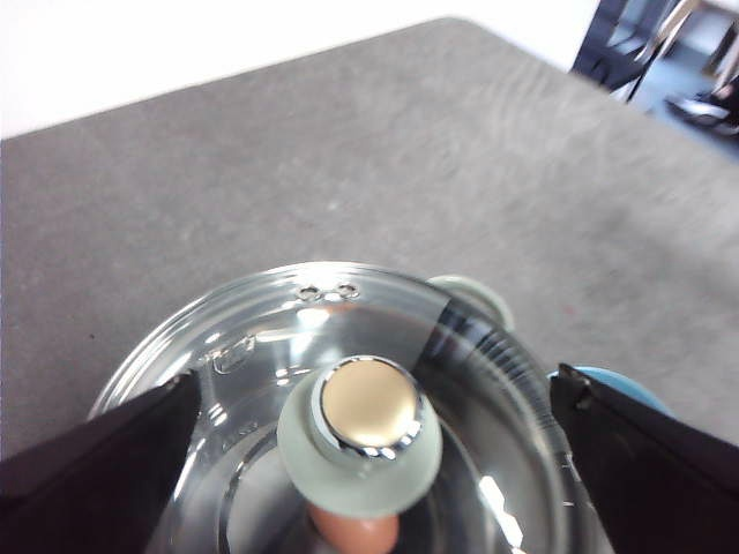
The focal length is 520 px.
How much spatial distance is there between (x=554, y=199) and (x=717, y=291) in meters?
0.199

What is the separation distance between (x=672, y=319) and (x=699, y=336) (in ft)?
0.093

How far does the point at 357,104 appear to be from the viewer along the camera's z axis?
712 millimetres

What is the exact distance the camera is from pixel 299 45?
2.525 feet

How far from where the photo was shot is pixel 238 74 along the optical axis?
72.0cm

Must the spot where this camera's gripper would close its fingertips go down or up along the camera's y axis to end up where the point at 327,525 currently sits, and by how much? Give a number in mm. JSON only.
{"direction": "down", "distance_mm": 106}

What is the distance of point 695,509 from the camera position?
0.274 feet

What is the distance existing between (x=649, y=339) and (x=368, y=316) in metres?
0.328

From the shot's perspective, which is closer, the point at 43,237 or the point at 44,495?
the point at 44,495

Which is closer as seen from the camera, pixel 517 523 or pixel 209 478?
pixel 517 523

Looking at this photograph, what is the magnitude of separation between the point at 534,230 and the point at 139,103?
1.626 ft

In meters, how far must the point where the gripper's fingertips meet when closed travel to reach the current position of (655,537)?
0.059

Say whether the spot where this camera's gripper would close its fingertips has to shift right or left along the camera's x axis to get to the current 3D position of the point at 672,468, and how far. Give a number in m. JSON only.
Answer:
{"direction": "right", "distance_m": 0.048}

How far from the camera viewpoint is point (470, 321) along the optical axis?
0.318 meters

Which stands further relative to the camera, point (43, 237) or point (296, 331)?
point (43, 237)

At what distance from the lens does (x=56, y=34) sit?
534 mm

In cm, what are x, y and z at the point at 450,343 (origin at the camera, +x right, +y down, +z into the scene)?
(4.5, 4.1, 32.4)

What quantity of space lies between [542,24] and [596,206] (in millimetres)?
805

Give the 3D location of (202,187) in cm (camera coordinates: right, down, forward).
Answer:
(-18.7, -9.6, 55.9)

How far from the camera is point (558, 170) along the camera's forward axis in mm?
676

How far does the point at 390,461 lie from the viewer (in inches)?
8.53

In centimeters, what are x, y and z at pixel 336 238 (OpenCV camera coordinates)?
(-4.3, -4.1, 53.8)

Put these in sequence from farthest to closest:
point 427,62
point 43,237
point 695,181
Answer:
1. point 427,62
2. point 695,181
3. point 43,237

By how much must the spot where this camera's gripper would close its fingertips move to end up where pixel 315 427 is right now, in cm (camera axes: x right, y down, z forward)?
(-2.5, 2.9, 8.3)

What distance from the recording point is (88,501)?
88 millimetres

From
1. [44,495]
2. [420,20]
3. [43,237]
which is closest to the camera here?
[44,495]

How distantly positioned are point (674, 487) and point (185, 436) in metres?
0.099
